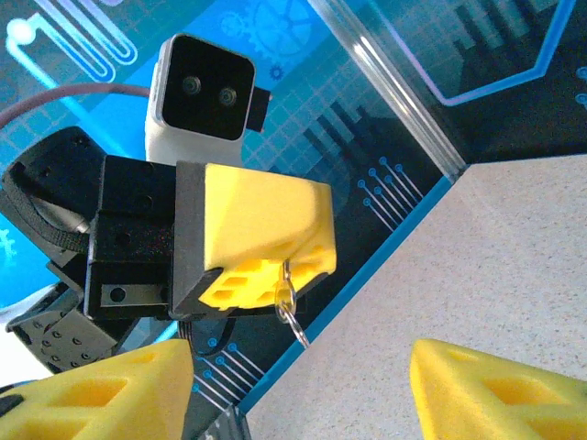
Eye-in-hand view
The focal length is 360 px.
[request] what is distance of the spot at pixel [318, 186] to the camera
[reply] 10.8 cm
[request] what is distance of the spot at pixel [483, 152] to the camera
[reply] 75.8 cm
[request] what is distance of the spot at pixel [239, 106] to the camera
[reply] 17.9 cm
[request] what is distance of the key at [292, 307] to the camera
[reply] 11.7 cm
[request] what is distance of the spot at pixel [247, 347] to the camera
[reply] 76.2 cm
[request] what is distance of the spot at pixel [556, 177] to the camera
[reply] 56.5 cm
